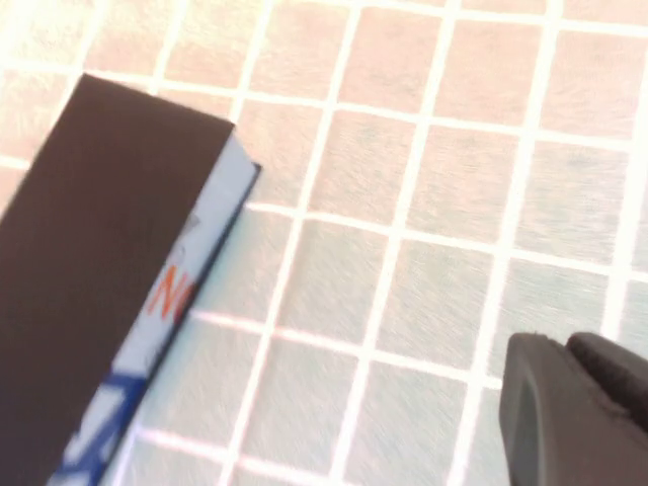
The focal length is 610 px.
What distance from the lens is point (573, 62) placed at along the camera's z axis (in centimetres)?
24.0

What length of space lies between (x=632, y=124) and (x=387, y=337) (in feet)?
0.398

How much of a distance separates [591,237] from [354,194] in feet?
0.290

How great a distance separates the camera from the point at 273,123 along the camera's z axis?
0.258 meters

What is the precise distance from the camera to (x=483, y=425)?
0.697 feet

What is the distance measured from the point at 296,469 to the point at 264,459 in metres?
0.012

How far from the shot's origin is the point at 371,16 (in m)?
0.262

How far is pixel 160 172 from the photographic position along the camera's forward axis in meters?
0.211

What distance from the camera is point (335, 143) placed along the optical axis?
251 mm

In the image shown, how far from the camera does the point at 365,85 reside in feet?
0.835

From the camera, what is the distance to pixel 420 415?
0.217 meters

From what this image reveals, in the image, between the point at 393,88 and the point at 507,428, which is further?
the point at 393,88

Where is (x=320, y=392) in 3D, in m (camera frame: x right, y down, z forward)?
(0.000, 0.052, 0.226)

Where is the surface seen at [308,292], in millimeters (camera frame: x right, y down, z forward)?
(-5, 16, 236)

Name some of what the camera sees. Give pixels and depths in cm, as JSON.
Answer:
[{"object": "case", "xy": [95, 293], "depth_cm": 20.5}]

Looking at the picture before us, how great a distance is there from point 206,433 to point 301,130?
127 millimetres

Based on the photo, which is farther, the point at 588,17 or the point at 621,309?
the point at 588,17

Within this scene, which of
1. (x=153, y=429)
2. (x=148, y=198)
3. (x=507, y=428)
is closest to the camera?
(x=507, y=428)
